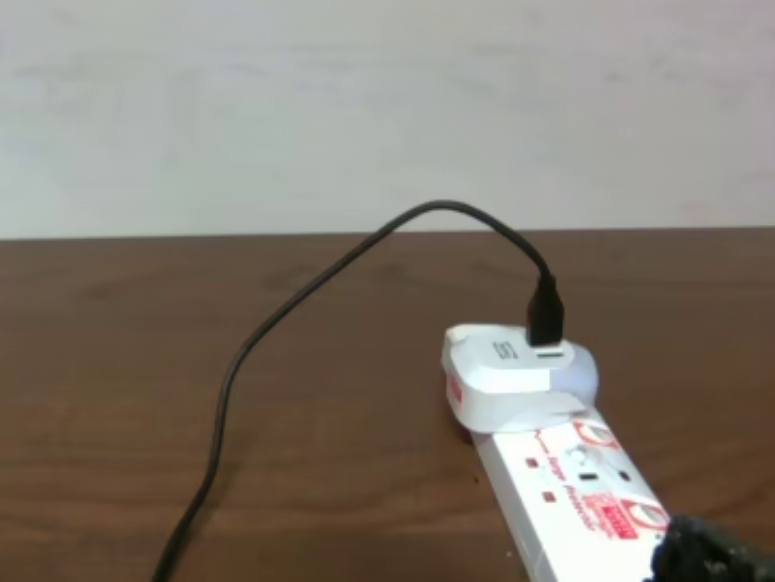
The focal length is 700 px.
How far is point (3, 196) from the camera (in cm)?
60.1
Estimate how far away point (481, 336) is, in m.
0.355
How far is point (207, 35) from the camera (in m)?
0.537
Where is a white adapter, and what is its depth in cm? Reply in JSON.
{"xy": [585, 514], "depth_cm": 29.7}
